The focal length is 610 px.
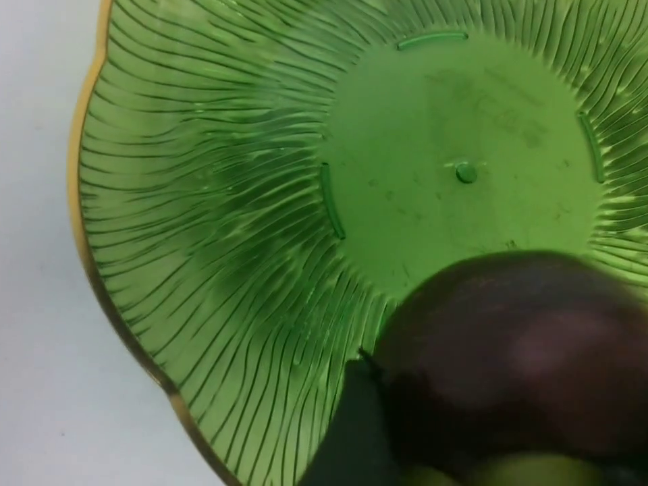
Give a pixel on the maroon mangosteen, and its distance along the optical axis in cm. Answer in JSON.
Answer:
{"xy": [520, 364], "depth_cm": 10.1}

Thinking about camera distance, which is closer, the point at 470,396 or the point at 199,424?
the point at 470,396

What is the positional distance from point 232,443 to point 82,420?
6.4 centimetres

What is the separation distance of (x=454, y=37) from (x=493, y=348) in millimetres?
175

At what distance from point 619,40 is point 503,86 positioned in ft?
0.150

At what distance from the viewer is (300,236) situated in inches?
8.39

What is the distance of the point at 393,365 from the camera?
11.1cm

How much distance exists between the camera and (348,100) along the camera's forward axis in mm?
232

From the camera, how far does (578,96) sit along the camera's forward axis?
0.247 metres

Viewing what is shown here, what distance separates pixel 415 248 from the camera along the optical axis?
0.735 ft

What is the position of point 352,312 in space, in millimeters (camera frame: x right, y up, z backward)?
(10, -24, -213)

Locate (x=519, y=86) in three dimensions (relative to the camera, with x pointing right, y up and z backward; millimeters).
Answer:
(77, 62, -246)

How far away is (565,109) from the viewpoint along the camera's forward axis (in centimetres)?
24.7

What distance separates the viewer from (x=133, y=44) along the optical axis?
0.589 ft

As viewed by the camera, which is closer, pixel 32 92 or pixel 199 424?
pixel 199 424

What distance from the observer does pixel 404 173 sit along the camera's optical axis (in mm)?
230

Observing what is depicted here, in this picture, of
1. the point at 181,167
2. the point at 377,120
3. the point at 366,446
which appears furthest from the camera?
the point at 377,120

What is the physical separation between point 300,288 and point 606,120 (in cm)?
14.0
